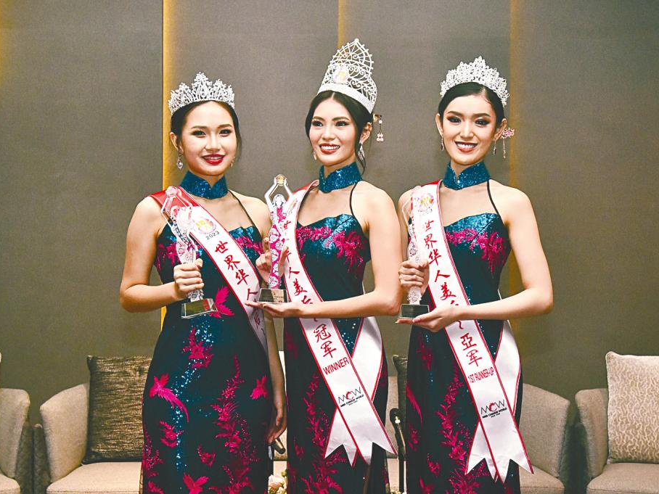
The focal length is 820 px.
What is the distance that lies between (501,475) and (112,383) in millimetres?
1865

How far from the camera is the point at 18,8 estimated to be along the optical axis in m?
3.82

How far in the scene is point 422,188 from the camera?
232 centimetres

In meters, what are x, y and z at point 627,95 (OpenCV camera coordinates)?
(1.40, -0.71, 3.83)

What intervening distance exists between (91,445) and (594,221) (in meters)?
2.47

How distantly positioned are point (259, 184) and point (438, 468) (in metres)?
2.00

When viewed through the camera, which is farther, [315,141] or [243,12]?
[243,12]

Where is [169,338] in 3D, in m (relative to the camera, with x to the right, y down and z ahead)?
(-0.44, 0.25, 2.23)

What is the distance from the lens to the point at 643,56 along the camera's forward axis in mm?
3834

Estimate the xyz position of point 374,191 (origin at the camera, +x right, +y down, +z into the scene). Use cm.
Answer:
(12, -15, 225)

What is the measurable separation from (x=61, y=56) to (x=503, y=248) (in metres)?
2.52

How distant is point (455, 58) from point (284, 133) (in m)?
0.88

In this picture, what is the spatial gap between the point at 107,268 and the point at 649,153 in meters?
2.61

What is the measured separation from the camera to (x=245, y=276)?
2.27 metres

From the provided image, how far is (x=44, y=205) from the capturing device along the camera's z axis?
3819 mm

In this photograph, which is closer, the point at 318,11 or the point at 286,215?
the point at 286,215

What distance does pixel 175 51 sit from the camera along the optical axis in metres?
3.84

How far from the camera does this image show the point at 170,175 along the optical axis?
3873mm

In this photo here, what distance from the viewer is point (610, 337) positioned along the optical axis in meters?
3.87

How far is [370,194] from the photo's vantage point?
2251 millimetres

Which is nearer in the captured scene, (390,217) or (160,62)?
(390,217)
